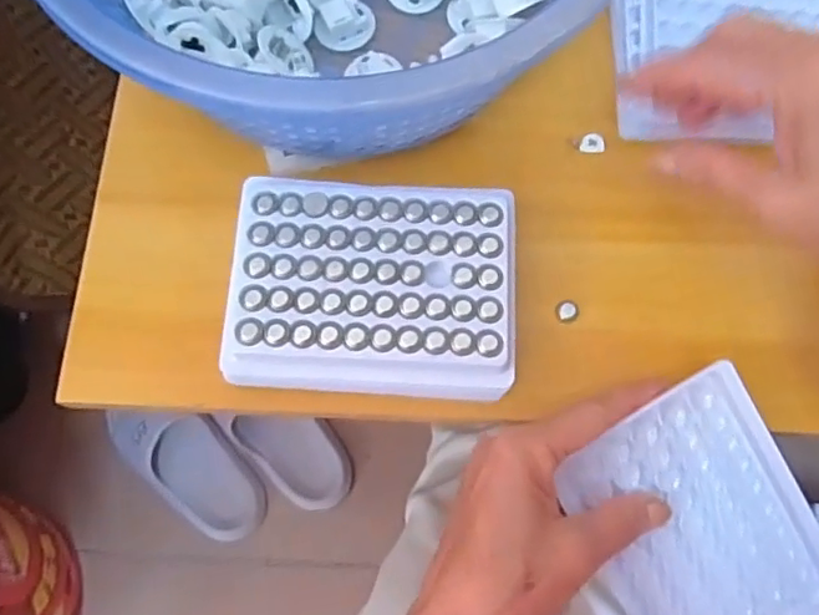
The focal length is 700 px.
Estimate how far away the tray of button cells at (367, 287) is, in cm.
32.7
